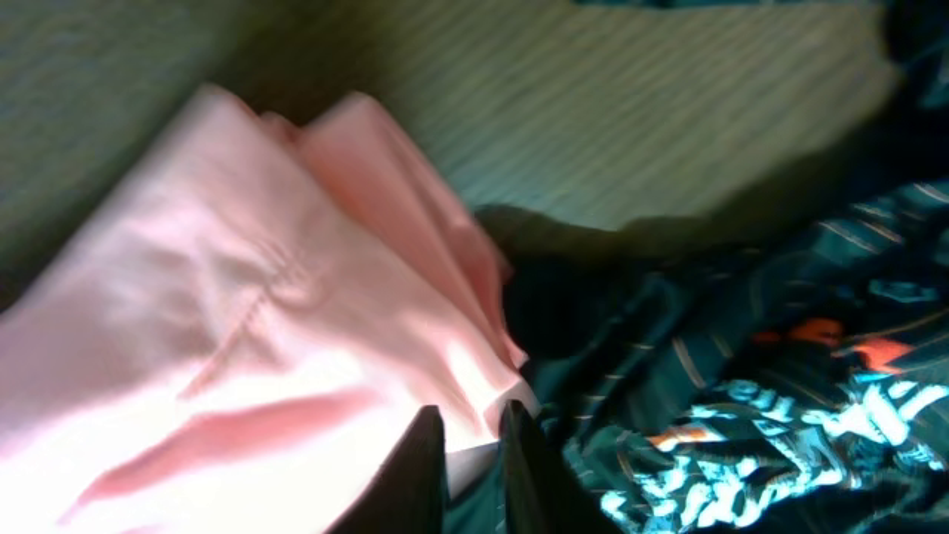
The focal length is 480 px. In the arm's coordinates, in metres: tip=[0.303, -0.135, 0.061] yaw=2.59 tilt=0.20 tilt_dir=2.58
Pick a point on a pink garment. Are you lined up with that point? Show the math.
Pink garment: at (261, 309)
Where the gripper would land: (431, 299)
Error right in the image: about -0.052 m
Error up in the image: about -0.001 m
Image right, in the arm's axes = (cos(yaw), sin(yaw)) = (cos(2.59), sin(2.59)) = (-0.852, 0.524)
Image up, in the arm's axes = (-sin(yaw), cos(yaw)) = (-0.524, -0.852)
Move = error right * image right + error up * image up = -0.052 * (-0.852, 0.524) + (-0.001) * (-0.524, -0.852) = (0.045, -0.026) m
Goal = tip + move = (0.303, -0.135) + (0.045, -0.026) = (0.348, -0.161) m
Length of the move = sqrt(0.045^2 + (-0.026)^2) = 0.052 m
Lined up (within 0.02 m)? 0.052 >= 0.02, so no
